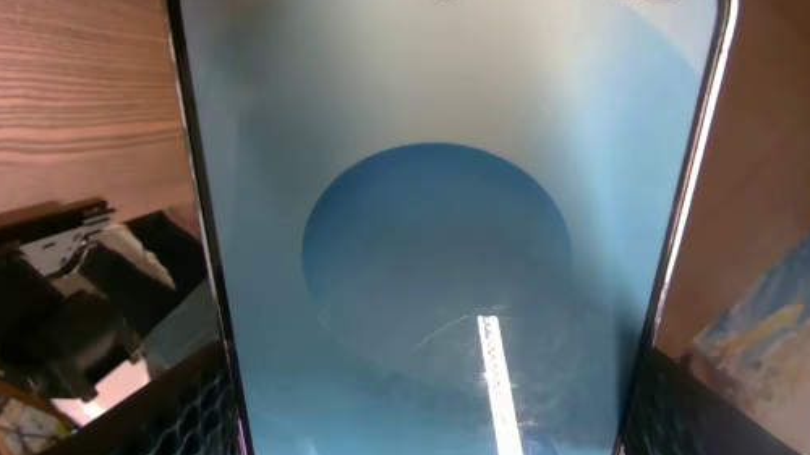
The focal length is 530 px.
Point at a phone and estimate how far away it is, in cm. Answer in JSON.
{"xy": [451, 83], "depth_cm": 7.2}
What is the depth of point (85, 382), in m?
0.44
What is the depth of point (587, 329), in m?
0.09
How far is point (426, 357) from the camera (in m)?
0.09
